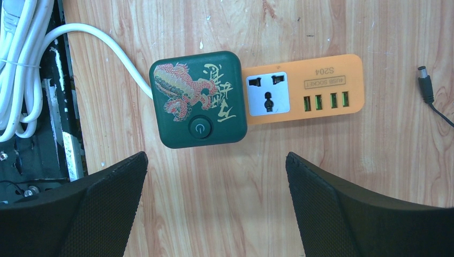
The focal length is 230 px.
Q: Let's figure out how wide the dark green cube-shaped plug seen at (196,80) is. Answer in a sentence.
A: The dark green cube-shaped plug seen at (196,80) has a width of 5 centimetres.
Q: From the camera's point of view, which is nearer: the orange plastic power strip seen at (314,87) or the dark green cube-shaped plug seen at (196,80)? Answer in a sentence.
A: Of the orange plastic power strip seen at (314,87) and the dark green cube-shaped plug seen at (196,80), the one in front from the camera's view is the dark green cube-shaped plug.
